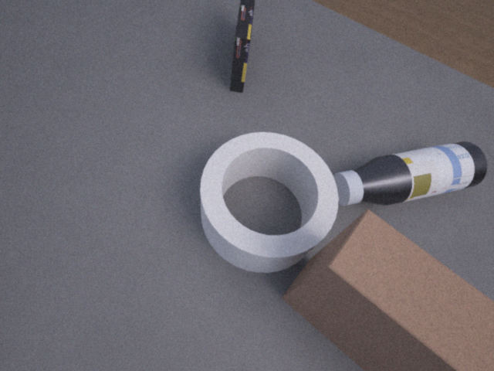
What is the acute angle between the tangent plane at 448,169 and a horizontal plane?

26°

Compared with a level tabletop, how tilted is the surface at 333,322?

90°

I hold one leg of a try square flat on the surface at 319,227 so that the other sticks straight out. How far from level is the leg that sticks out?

90°

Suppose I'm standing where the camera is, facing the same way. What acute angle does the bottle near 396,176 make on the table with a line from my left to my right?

15°

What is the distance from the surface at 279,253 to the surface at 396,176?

12.7 cm

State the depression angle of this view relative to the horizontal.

61°

